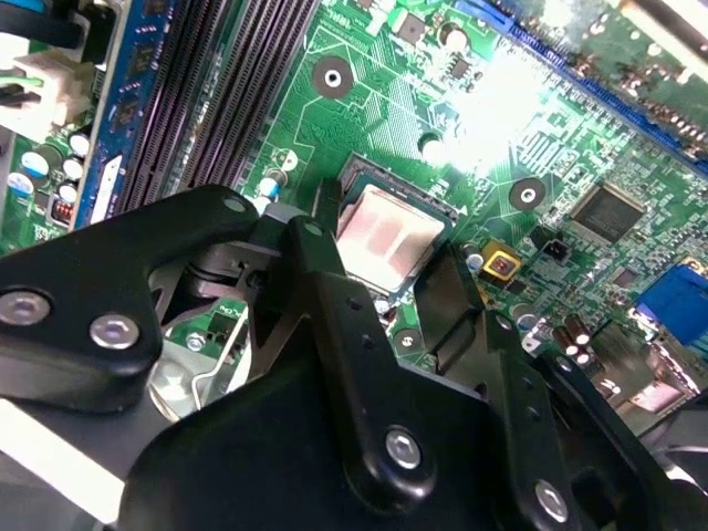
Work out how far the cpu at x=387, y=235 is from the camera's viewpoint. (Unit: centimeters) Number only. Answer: 15.2
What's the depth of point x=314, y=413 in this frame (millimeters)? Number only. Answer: 68
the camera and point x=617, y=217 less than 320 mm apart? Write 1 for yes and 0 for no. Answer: 1
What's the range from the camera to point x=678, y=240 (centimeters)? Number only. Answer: 15.9
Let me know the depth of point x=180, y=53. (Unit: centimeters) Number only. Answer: 12.2
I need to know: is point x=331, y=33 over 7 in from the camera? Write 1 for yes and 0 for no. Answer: 0
